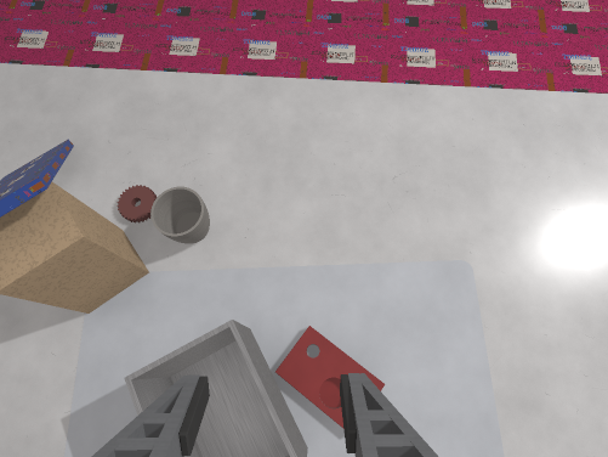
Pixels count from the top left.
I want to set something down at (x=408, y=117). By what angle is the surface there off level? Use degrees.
0 deg.
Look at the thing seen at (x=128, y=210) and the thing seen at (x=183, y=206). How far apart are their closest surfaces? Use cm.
2.7 centimetres.
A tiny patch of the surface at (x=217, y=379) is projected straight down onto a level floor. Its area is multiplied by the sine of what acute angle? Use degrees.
90 deg.
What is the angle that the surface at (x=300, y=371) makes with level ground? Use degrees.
0 deg.
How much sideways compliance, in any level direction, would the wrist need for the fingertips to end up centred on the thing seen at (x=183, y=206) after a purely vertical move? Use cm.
22.3 centimetres.
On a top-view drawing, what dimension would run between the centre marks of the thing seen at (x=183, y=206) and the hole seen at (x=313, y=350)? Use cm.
21.4 centimetres.
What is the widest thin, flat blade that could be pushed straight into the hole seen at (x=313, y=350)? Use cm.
1.5 centimetres.
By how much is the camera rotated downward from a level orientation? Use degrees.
71 deg.
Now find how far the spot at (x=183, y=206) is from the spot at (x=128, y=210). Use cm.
7.3 centimetres.
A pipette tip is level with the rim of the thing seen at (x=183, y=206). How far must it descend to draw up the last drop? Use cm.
5.4 centimetres.
